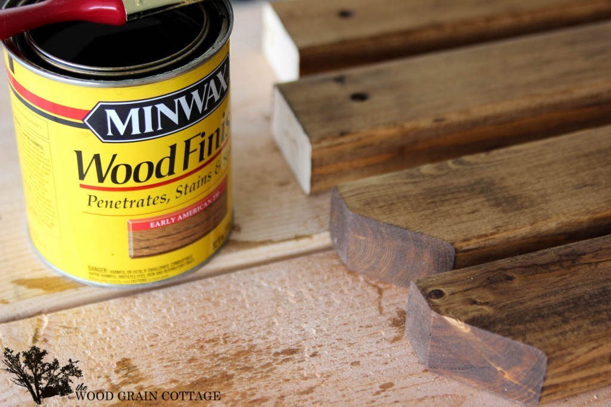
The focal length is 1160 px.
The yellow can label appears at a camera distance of 0.572 metres.
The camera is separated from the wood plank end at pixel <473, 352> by 0.560 metres.
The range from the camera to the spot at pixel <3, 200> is 0.682 metres.
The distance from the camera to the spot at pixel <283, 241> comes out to 0.660 metres.
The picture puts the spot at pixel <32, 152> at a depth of 0.585 metres.
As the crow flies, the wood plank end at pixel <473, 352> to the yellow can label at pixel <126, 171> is 0.191 metres.
